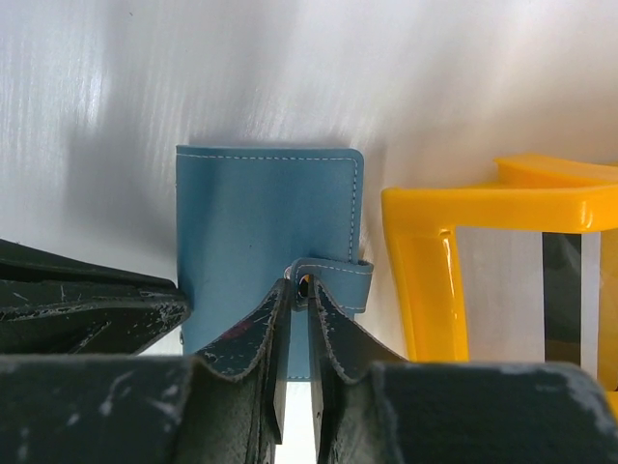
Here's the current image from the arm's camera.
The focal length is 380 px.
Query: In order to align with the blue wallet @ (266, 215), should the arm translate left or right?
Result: Left.
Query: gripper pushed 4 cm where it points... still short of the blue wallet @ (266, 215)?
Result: No.
